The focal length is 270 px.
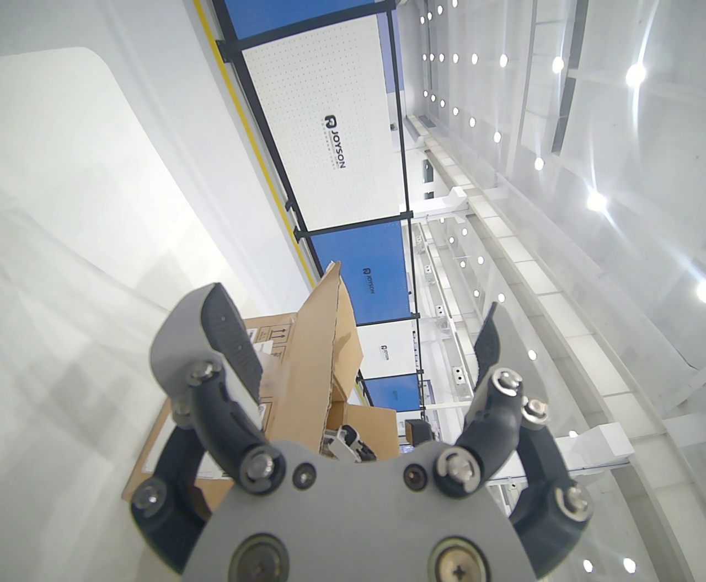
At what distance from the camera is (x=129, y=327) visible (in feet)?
0.98

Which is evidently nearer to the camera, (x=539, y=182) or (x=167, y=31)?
(x=167, y=31)

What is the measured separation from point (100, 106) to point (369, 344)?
375.1 cm

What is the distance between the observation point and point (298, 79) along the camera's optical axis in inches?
72.03

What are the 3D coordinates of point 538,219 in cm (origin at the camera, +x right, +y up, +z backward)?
(377.9, 151.0, -545.3)

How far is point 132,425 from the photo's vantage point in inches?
11.21

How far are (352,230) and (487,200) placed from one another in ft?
17.99

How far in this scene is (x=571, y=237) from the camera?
481.4cm

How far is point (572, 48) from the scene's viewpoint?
366.3cm

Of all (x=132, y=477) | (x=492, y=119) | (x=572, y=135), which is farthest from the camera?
(x=492, y=119)

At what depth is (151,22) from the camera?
109.3 cm

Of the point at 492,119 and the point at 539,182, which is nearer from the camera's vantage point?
the point at 539,182

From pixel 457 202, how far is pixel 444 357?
3.96 meters

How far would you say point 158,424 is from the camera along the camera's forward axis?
1.005 feet

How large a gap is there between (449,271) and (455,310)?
3.967 feet

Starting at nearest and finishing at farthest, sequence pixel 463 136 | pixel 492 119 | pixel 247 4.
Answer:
pixel 247 4 → pixel 492 119 → pixel 463 136

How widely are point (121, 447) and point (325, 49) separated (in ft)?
7.57

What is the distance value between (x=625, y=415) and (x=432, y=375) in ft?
11.94

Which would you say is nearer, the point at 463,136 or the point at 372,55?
the point at 372,55

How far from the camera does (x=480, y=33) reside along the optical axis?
5595 millimetres

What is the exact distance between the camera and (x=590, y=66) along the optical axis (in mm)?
3525

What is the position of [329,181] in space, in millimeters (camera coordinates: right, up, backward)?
(-272, 995, -2364)

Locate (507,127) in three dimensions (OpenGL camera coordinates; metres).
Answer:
(3.278, 3.643, -5.673)
